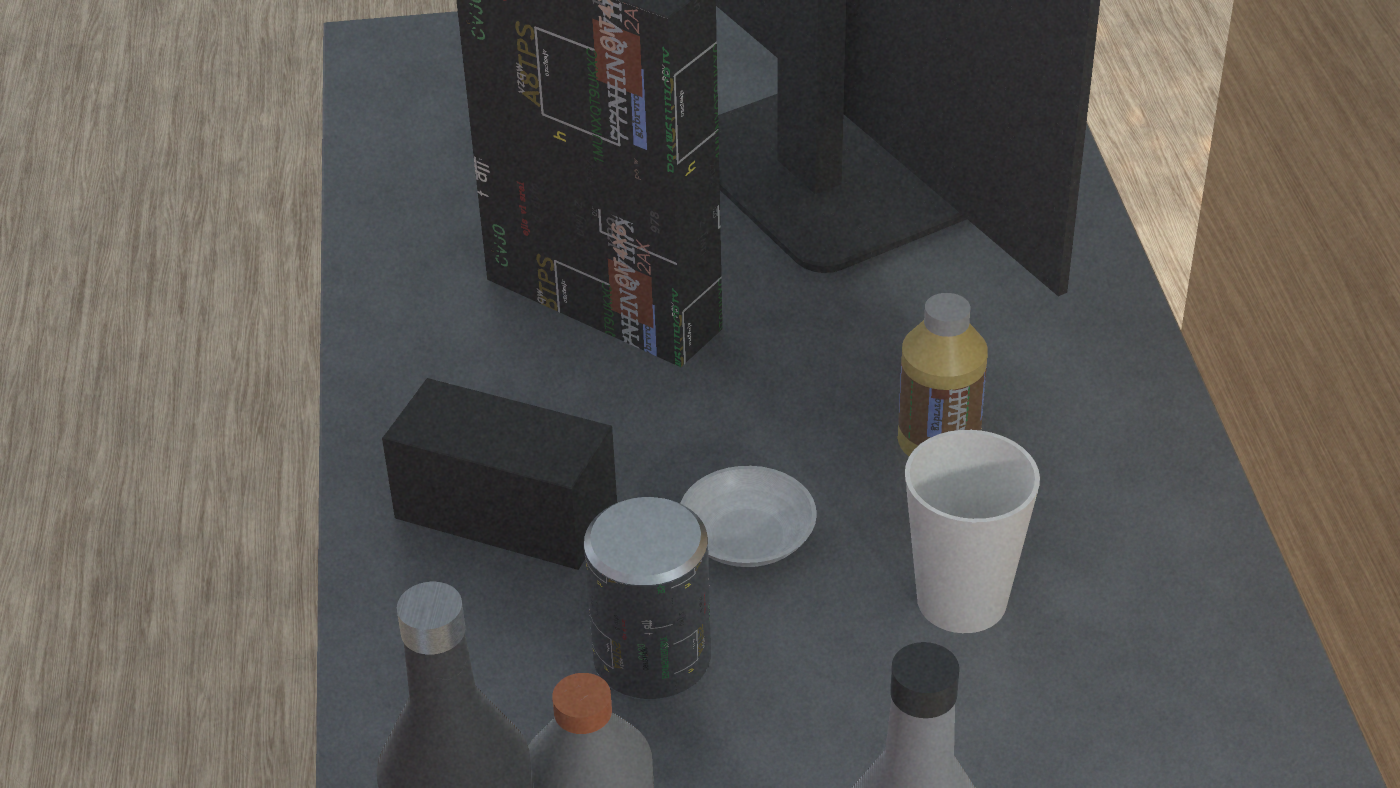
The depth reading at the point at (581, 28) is 1.45 m.
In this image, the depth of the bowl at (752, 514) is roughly 1.47 m.
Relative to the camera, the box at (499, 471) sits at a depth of 1.41 m.
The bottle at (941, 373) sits 1.45 m from the camera.
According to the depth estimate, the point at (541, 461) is 1.41 m from the camera.
